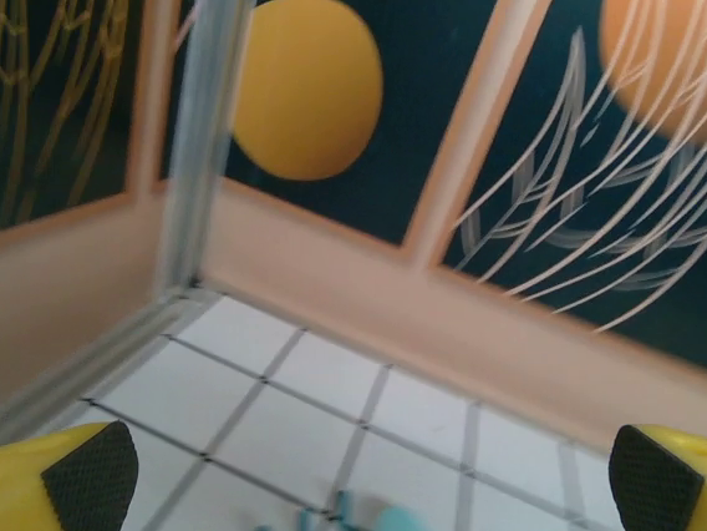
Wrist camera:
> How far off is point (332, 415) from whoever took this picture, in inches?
Estimated at 17.4 in.
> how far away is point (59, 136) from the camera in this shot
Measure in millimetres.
Somewhere near 360 mm.
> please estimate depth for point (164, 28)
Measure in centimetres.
Point (164, 28) sits about 41.9 cm away.
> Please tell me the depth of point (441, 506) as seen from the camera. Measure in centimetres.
About 38.8 cm from the camera.
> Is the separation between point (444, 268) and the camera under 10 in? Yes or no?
No.
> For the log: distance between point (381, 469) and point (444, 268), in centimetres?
Best guess: 21.2 cm.
